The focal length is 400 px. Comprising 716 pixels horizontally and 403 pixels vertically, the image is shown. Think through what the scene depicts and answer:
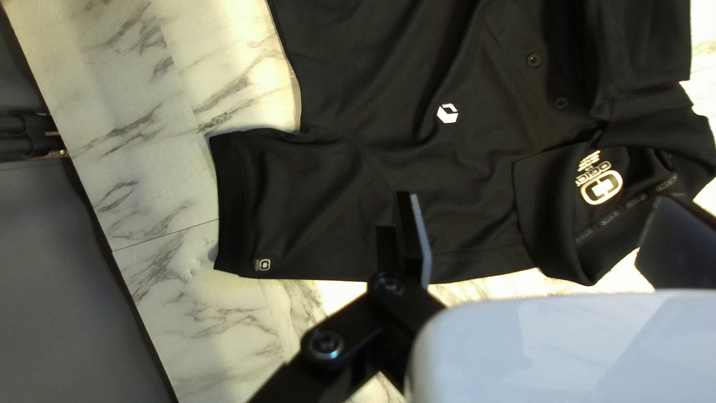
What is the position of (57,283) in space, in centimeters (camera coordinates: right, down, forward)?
(-31.3, 7.5, 41.6)

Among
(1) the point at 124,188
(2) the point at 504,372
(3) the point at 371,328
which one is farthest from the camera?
(1) the point at 124,188

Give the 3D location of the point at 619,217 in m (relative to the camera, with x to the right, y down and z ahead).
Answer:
(0.261, 0.006, 0.404)

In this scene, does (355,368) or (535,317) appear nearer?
(535,317)

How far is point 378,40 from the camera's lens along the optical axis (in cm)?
40.2

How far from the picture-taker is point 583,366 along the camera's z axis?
0.064 meters

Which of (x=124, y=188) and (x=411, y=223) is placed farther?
(x=124, y=188)

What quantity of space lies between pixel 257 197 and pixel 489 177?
248mm

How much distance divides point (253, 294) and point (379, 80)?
10.94 inches

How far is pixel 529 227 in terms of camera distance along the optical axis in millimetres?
420

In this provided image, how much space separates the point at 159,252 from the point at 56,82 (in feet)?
0.700

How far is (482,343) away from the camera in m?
0.069

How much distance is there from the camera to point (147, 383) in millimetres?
489

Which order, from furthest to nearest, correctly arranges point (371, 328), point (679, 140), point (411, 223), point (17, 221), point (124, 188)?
point (124, 188)
point (17, 221)
point (679, 140)
point (411, 223)
point (371, 328)

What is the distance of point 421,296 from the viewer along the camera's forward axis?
0.098 meters

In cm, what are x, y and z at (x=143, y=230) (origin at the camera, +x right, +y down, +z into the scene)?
(-25.0, 2.2, 46.4)

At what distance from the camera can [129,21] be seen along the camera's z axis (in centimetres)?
41.7

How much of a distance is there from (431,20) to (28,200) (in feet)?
1.458

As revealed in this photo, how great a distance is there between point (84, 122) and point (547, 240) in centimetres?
51.3

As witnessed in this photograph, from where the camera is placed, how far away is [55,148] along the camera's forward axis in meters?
0.448

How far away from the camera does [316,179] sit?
1.422ft

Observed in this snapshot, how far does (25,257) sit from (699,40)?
678 millimetres

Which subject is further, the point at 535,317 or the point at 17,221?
the point at 17,221
